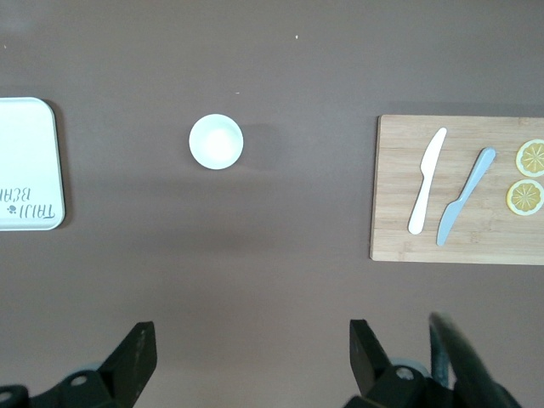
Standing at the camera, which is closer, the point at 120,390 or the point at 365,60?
the point at 120,390

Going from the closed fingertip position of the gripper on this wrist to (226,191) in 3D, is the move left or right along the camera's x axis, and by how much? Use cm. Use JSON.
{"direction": "left", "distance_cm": 6.9}

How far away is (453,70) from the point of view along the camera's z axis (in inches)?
20.25

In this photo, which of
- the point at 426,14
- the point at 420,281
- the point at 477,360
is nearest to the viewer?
the point at 477,360

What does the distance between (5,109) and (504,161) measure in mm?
816

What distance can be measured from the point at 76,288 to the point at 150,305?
0.449 ft

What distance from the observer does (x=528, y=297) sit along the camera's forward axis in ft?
1.843

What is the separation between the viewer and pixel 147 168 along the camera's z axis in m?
0.551

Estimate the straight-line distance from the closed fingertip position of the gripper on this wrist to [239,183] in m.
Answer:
0.401

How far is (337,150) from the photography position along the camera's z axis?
53.8 centimetres

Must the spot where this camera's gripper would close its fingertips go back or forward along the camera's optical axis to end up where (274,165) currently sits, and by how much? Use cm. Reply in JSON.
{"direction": "forward", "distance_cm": 38.0}

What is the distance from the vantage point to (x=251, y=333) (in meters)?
0.587

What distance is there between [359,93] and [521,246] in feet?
1.212

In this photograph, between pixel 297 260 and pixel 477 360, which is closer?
pixel 477 360

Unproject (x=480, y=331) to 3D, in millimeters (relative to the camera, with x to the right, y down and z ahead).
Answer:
(364, 221, 573)

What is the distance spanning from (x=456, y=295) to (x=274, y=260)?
1.048 feet

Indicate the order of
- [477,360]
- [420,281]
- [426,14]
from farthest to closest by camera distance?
[420,281]
[426,14]
[477,360]

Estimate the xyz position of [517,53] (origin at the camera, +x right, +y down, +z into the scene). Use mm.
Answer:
(379, -236, 508)

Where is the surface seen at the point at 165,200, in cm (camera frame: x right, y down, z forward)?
(-18.4, -0.9, 55.8)

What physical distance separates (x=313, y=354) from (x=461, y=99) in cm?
50.0

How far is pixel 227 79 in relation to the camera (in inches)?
20.75

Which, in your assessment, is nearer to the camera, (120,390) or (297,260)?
(120,390)

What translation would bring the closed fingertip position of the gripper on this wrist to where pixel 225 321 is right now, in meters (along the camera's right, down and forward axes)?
(-0.076, 0.148, 0.422)

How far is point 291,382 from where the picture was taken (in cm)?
59.9

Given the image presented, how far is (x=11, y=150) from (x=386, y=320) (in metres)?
0.705

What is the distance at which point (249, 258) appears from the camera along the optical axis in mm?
568

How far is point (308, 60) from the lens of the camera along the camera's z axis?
519 mm
